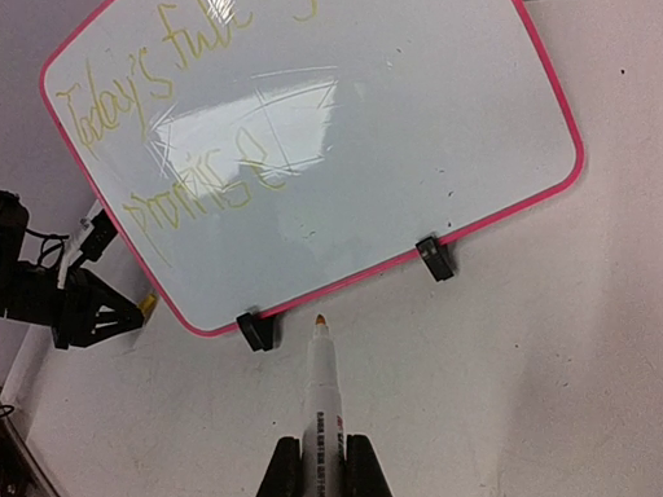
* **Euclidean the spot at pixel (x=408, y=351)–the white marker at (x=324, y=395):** 20.7 cm
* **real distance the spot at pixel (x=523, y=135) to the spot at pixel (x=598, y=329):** 13.4 cm
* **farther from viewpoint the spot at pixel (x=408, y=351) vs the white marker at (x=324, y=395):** The spot at pixel (x=408, y=351)
